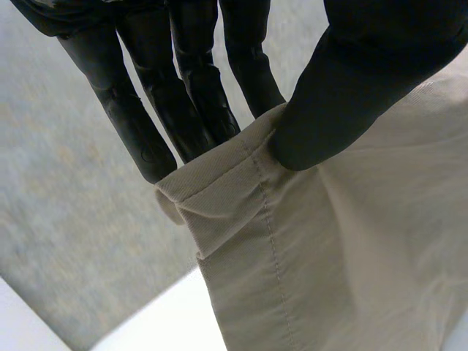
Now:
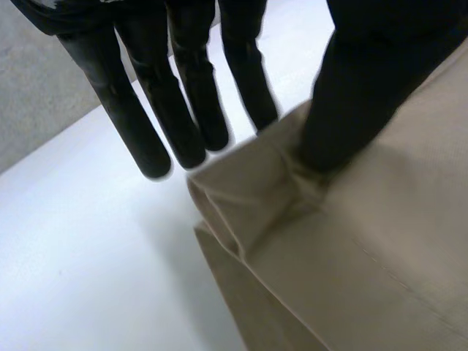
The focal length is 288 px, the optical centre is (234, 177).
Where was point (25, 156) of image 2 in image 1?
[183, 276]
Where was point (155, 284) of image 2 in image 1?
out of view
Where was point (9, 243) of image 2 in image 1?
[187, 341]
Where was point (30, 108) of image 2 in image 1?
[190, 246]
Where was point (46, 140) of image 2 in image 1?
[195, 265]
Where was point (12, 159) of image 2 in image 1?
[176, 278]
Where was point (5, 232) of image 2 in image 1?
[183, 333]
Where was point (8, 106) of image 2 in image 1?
[179, 246]
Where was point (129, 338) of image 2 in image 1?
out of view
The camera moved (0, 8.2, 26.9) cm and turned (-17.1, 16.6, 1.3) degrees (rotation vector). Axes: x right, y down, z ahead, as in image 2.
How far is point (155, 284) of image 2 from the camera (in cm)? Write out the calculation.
Match in image 1: out of view, so can't triangulate
Estimated depth ≈ 25.6 cm
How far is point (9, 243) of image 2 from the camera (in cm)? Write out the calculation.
Match in image 1: (187, 341)
Lens distortion: small
Without the rotation = (187, 341) rotated by (17.1, -16.6, -1.3) degrees = (108, 252)
Shift in x = 108 - 9 = 99 px
Pixels from centre = 108 - 234 = -126 px
Depth = (focal length · move right - pixels from centre · move ahead) / shift = (288 · 0 - (-126) · 26.9) / 99 = (0 - (-3389.4)) / 99 = 3389.4 / 99 = 34.2 cm
